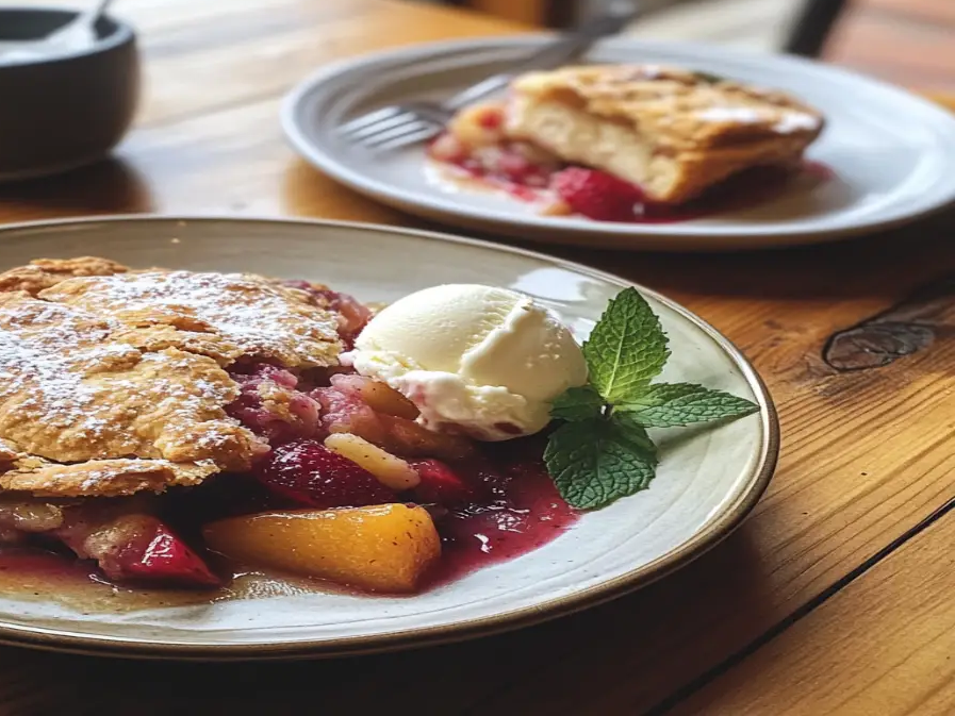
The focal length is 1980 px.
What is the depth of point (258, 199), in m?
0.658
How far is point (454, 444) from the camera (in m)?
0.460
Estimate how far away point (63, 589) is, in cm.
40.8
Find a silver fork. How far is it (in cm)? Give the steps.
Position in the image: (439, 114)
Edge pixels: (352, 142), (634, 14)
Size in pixels = √((634 − 352)² + (142 − 14)²) = 310 px
True size ≈ 11.5 cm
Depth = focal length × true size / size in pixels = 1980 × 11.5 / 310 = 73.5 cm
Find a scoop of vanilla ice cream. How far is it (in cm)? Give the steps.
Position in the image: (472, 356)
Edge pixels: (357, 338), (585, 379)
Size in pixels = √((585 − 357)² + (379 − 338)²) = 232 px
True size ≈ 5.5 cm
Depth = focal length × true size / size in pixels = 1980 × 5.5 / 232 = 46.9 cm
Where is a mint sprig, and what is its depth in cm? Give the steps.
Position in the image: (624, 408)
Edge pixels: (576, 506), (660, 323)
Size in pixels = √((660 − 576)² + (506 − 323)²) = 201 px
True size ≈ 4.6 cm
Depth = focal length × true size / size in pixels = 1980 × 4.6 / 201 = 45.3 cm
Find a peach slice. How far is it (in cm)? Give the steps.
Position in the image: (336, 544)
Edge pixels: (203, 534), (439, 549)
Size in pixels = √((439 − 203)² + (549 − 534)²) = 236 px
True size ≈ 5.0 cm
Depth = focal length × true size / size in pixels = 1980 × 5.0 / 236 = 41.9 cm
